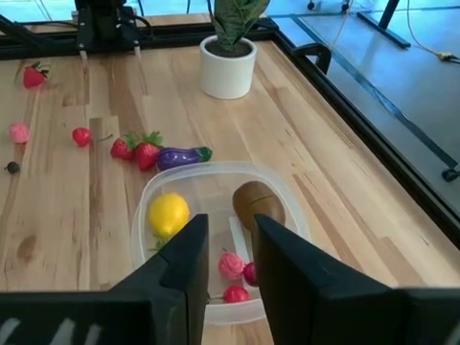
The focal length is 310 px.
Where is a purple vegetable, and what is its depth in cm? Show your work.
Pixel: (183, 156)
Edges: (157, 160), (210, 149)
Span in pixels = √((210 - 157)² + (160 - 149)²) = 54 px
Real span ≈ 7.7 cm
Distance from the camera = focal length × real span / span in pixels = 310 × 7.7 / 54 = 44.2 cm
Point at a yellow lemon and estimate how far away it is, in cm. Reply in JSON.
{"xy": [168, 213], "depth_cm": 33.3}
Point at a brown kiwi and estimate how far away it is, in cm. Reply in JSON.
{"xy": [258, 203], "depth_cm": 33.2}
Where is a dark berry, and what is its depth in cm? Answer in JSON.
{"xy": [13, 168], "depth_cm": 40.2}
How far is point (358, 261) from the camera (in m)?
0.345
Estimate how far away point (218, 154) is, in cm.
45.1
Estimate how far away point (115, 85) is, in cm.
56.2
